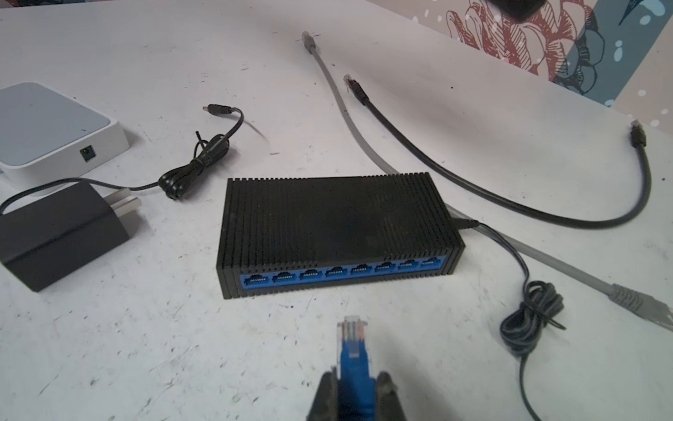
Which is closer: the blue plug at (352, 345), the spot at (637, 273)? The blue plug at (352, 345).
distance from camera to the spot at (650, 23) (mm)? Around 367 mm.
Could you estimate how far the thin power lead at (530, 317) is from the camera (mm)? Around 152 mm.
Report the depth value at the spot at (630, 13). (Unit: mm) Around 378 mm.
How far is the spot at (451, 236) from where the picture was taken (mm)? Around 182 mm.
